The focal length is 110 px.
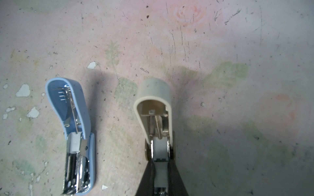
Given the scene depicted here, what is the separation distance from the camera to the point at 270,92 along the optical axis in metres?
0.119

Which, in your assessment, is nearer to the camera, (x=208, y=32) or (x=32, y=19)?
(x=208, y=32)

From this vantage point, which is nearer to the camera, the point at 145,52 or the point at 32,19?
the point at 145,52

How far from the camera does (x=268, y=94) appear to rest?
0.119 metres

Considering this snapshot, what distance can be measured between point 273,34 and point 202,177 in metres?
0.173

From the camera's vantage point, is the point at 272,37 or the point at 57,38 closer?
the point at 272,37

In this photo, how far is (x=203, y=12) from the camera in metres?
0.143

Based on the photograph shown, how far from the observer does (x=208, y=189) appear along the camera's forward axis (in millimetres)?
110

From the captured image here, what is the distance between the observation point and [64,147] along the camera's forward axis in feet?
0.433

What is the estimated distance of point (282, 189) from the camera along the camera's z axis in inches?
4.09

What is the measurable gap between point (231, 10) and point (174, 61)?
95 mm

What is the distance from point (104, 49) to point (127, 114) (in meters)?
0.088

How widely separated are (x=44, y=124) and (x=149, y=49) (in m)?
0.159

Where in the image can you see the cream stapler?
[154, 91]

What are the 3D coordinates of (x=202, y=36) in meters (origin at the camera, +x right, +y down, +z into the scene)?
(0.053, -0.077, 0.138)

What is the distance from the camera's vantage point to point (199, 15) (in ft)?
0.469

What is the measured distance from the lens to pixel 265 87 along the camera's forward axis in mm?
120

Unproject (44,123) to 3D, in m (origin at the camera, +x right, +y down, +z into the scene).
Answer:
(-0.146, 0.025, 0.139)
